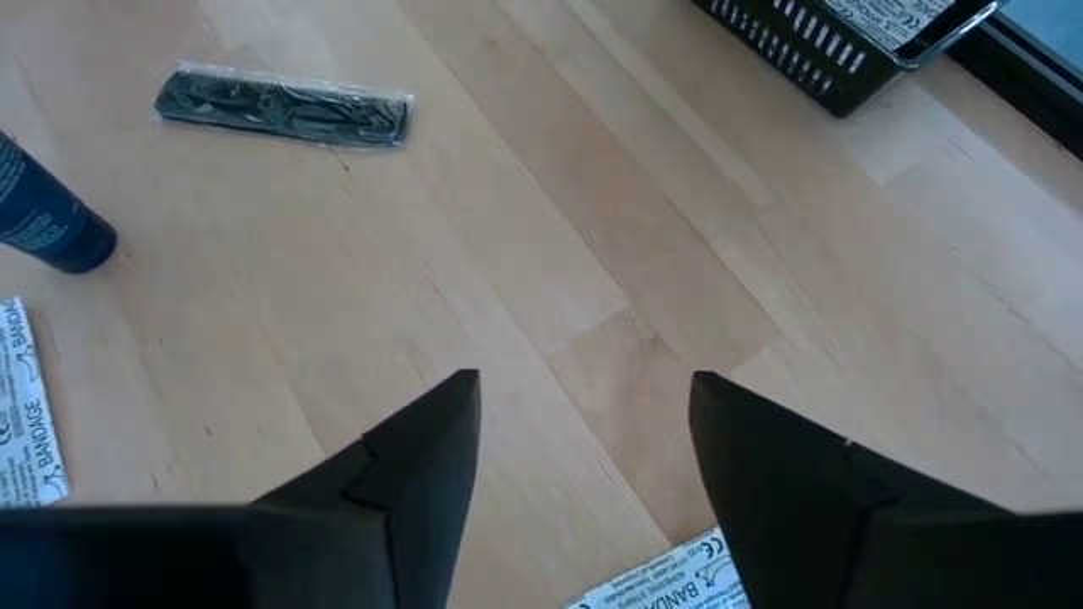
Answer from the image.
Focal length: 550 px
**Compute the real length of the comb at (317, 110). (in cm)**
12.7 cm

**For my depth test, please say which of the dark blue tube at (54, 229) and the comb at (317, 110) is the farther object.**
the comb

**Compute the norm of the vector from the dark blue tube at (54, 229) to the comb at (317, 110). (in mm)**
121 mm

